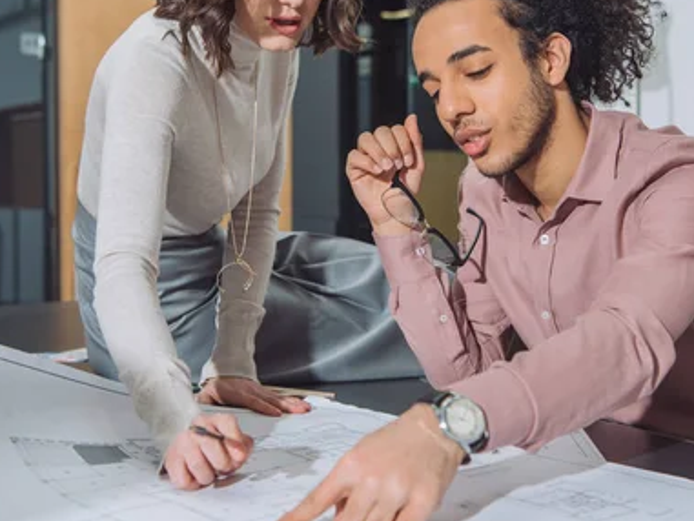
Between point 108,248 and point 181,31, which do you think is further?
point 181,31

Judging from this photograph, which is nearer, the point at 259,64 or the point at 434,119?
the point at 434,119

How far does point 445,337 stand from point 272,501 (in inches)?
20.8

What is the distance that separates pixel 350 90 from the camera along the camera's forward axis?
5.04 m

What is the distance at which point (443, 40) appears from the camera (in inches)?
42.0

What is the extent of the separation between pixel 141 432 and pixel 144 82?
47cm

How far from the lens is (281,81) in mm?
1517

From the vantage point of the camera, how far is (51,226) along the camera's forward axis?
454 centimetres

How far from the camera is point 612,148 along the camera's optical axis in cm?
110

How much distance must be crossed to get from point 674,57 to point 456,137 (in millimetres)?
1853

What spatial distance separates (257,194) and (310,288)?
0.18 m

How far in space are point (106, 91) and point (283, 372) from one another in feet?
1.49

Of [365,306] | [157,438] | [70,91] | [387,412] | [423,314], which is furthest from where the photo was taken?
[70,91]

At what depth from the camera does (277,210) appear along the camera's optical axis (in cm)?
152

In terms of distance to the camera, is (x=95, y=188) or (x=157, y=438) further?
(x=95, y=188)

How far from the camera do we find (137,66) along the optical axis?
1.15 m

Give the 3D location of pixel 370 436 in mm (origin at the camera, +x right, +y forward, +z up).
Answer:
(16, 626, -116)

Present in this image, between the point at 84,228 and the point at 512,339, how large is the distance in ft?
2.46

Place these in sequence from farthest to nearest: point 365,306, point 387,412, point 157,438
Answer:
1. point 365,306
2. point 387,412
3. point 157,438

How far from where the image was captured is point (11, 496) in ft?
2.14

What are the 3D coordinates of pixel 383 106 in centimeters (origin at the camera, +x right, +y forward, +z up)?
(20, 497, 83)

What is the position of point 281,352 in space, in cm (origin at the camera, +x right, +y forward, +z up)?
(-9, 132, -13)

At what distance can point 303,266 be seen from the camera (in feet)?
5.00
